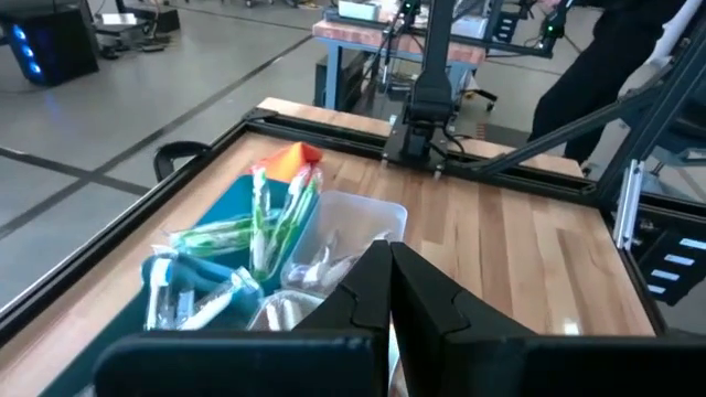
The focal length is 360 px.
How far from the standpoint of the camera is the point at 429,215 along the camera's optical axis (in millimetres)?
607

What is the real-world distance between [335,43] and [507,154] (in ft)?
4.153

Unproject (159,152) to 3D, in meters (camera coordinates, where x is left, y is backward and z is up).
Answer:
(0.343, -0.623, 0.085)

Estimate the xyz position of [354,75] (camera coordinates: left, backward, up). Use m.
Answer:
(0.003, -2.259, 0.796)

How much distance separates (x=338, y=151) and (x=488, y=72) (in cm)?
386.7

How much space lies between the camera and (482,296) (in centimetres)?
48.1

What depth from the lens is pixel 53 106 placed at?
2.529m

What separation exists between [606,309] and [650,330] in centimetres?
5.3

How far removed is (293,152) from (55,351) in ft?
1.272

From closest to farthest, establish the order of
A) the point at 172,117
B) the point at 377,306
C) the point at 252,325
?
the point at 377,306 → the point at 252,325 → the point at 172,117

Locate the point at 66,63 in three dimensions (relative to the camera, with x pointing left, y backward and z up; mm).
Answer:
(2309, -2827, 1104)

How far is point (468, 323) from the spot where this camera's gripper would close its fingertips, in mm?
50

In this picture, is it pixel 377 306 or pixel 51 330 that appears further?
pixel 51 330

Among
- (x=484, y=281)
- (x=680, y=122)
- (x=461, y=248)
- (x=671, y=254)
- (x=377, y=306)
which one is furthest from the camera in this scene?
(x=680, y=122)

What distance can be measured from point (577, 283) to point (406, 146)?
0.376m

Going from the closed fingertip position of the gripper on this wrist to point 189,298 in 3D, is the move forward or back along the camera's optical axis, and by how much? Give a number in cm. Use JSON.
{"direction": "forward", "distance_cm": 27.9}

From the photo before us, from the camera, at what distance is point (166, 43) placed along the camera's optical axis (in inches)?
151.74

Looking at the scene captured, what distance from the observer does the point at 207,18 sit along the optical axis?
487.2 centimetres

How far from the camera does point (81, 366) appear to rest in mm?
315

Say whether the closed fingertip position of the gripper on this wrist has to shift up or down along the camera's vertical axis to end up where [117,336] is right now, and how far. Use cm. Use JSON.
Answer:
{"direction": "down", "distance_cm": 11.5}

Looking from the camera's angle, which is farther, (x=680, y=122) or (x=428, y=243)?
(x=680, y=122)

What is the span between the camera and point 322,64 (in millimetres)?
2269

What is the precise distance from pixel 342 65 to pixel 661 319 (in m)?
1.711

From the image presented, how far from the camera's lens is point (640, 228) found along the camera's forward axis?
664mm

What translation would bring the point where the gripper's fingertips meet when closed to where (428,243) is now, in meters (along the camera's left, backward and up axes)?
(-0.104, -0.445, -0.046)

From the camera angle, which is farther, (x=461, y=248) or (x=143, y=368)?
(x=461, y=248)

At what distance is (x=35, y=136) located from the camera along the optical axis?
2215 millimetres
